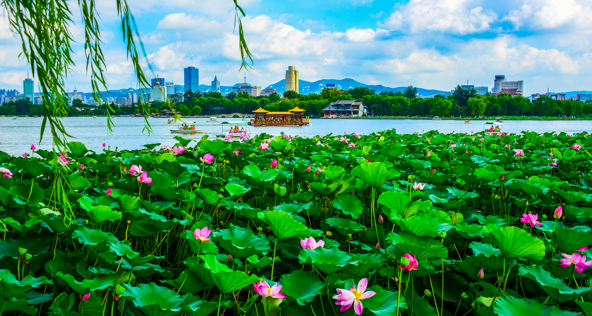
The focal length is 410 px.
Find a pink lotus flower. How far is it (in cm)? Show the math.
Location: (268, 290)
Edges: (251, 284), (287, 295)
Size in pixels = sqrt((287 - 251)^2 + (295 - 284)^2) = 38 px
Actual size ≈ 23.1 cm
Distance = focal length * actual size / size in pixels = 410 * 23.1 / 38 = 249.2 cm
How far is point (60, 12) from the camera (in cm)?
260.9
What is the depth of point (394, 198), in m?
2.763
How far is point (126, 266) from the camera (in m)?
2.658
